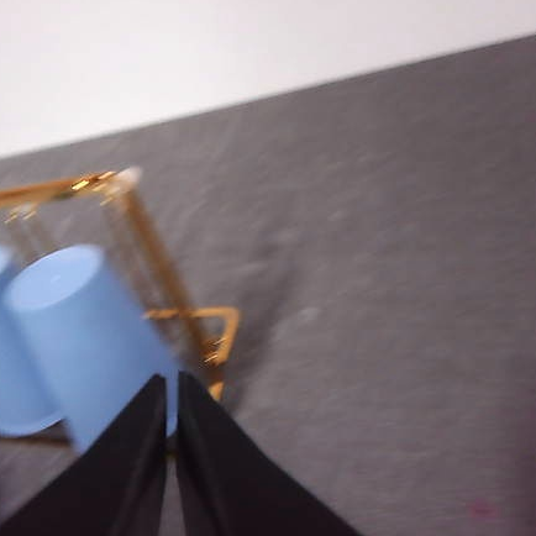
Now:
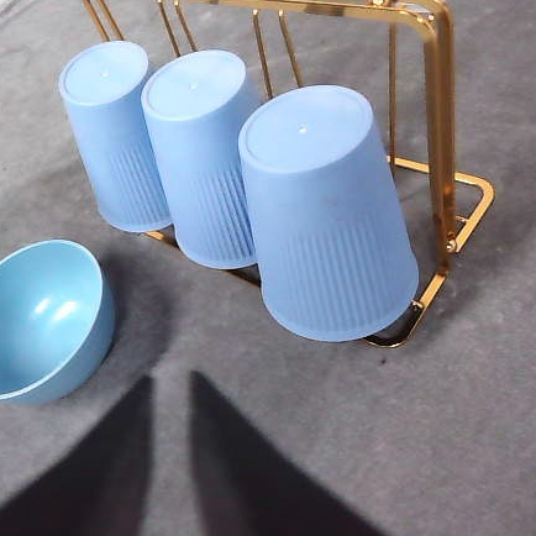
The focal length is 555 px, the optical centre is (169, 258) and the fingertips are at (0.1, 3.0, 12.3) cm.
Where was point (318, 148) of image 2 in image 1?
[68, 284]
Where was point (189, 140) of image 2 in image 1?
out of view
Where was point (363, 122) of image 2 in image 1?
[96, 259]
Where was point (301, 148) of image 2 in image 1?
[57, 288]
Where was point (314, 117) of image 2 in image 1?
[62, 267]
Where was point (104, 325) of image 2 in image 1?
out of view
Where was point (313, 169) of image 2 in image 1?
[67, 297]
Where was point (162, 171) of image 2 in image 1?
out of view
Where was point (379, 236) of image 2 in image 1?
[143, 345]
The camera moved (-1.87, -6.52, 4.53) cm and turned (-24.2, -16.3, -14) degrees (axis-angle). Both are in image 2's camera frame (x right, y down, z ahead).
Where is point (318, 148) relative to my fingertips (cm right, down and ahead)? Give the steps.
In image 1: (68, 284)
Lens distortion: small
Corrected for the turn = (68, 284) rotated by (24.2, 16.3, 14) degrees = (254, 34)
Parallax in y = 34 − 148 = -114 px
Pixels from centre = 34 − 258 = -224 px
Depth = (focal length × move down − pixels from centre × move ahead) / parallax = (555 × (-6.52) − (-224) × 4.53) / (-114) = (-3618.6 − (-1014.72)) / (-114) = -2603.88 / (-114) = 22.8 cm
Right of the camera = (x − centre x) × depth / focal length = (318 − 169) × 22.8 / 555 = 6.1 cm
Down from the camera = (y − centre y) × depth / focal length = (148 − 258) × 22.8 / 555 = -4.5 cm
From the fingertips = (right, down, depth) − fingertips = (6.1, -4.5, 22.8) − (0.1, 3.0, 12.3) = (6.0, -7.5, 10.5) cm
Between the fingers? no
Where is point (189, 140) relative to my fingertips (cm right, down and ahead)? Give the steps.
In image 1: out of view, so can't triangulate
Depth ≈ 28.0 cm
Right of the camera = (x − centre x) × depth / focal length = (189 − 169) × 28.0 / 555 = 1.0 cm
Down from the camera = (y − centre y) × depth / focal length = (140 − 258) × 28.0 / 555 = -6.0 cm
From the fingertips = (right, down, depth) − fingertips = (1.0, -6.0, 28.0) − (0.1, 3.0, 12.3) = (0.9, -9.0, 15.7) cm
Between the fingers? no
